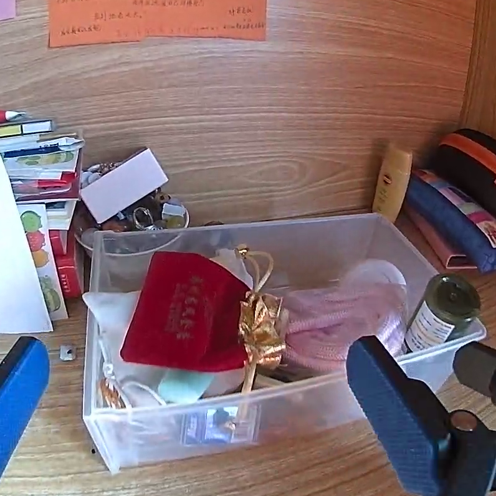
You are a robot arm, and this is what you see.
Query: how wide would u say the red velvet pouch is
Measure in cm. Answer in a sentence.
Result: The real width of the red velvet pouch is roughly 5.8 cm.
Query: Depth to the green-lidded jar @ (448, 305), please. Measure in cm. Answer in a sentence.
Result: In camera coordinates, the green-lidded jar @ (448, 305) has a depth of 19.8 cm.
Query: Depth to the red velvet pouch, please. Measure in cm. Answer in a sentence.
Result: In this image, the depth of the red velvet pouch is roughly 19.9 cm.
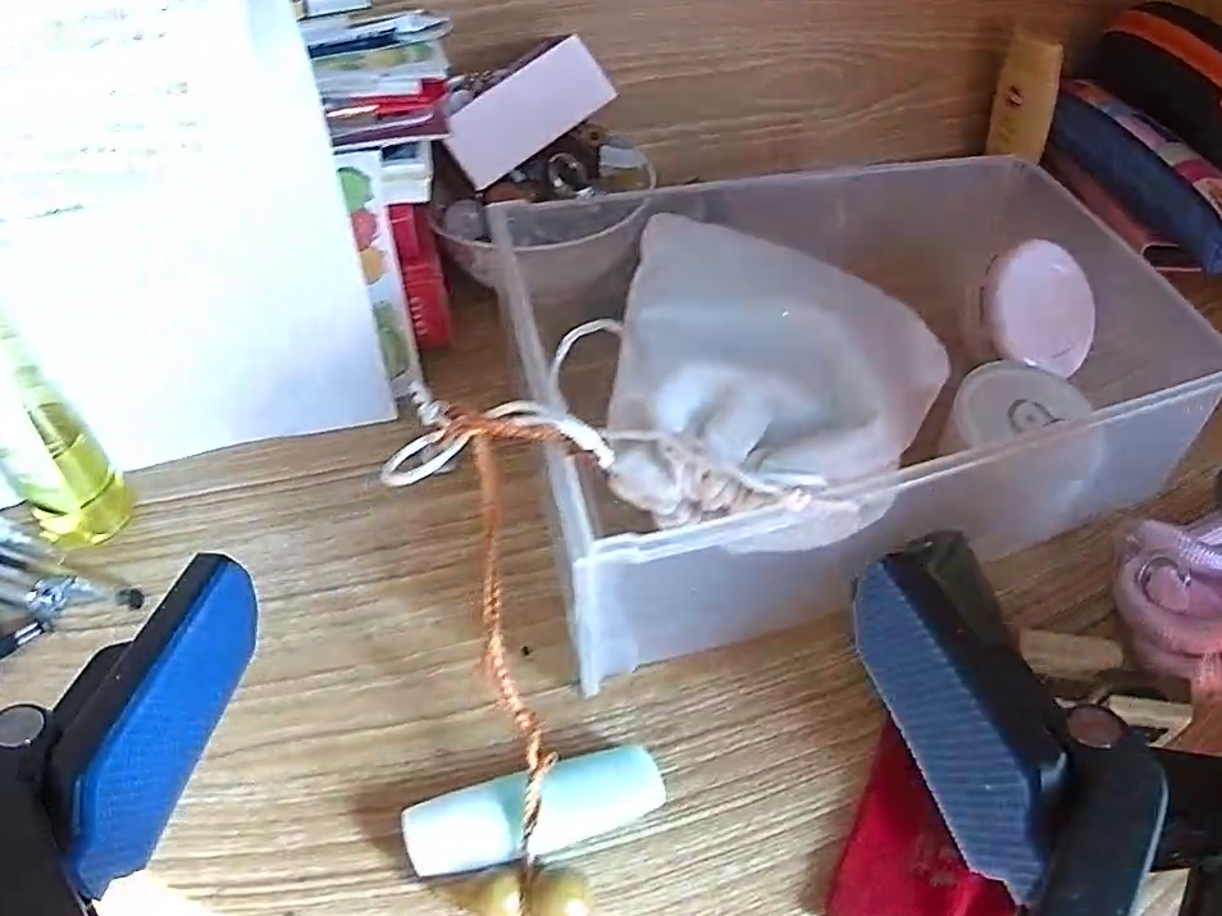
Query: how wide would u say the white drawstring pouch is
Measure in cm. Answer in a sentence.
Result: The real width of the white drawstring pouch is roughly 8.4 cm.
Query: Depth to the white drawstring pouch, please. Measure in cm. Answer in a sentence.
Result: In camera coordinates, the white drawstring pouch has a depth of 19.7 cm.
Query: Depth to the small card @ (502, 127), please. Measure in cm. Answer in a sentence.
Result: In this image, the depth of the small card @ (502, 127) is roughly 31.6 cm.
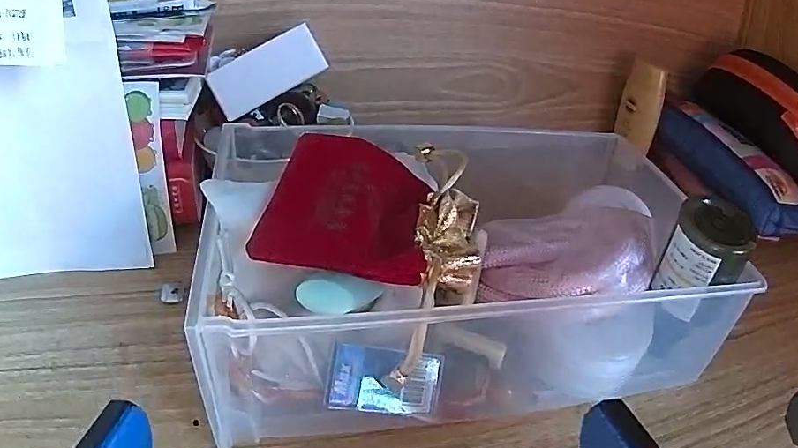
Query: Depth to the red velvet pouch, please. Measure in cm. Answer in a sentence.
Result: In camera coordinates, the red velvet pouch has a depth of 20.4 cm.
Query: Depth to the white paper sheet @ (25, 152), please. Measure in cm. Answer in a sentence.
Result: In this image, the depth of the white paper sheet @ (25, 152) is roughly 25.1 cm.
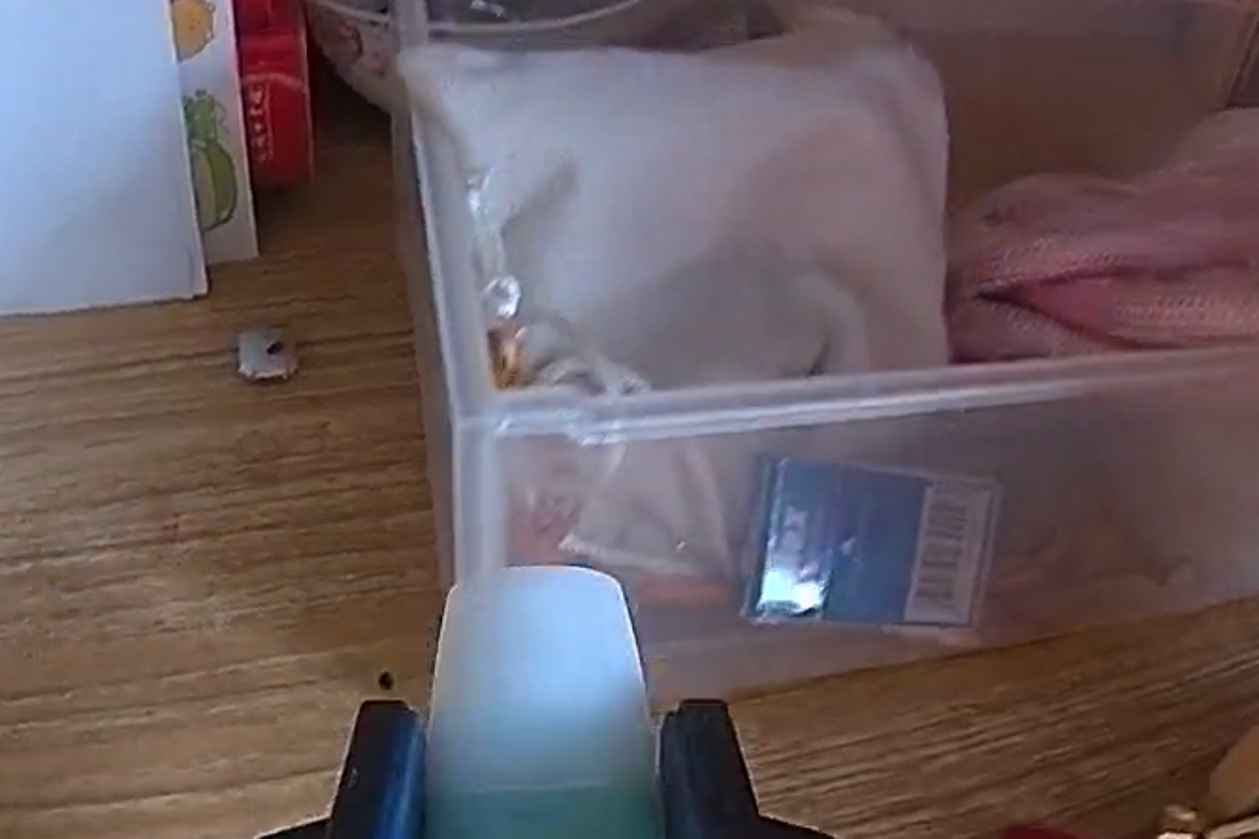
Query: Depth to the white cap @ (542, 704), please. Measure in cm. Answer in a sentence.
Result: In camera coordinates, the white cap @ (542, 704) has a depth of 11.8 cm.
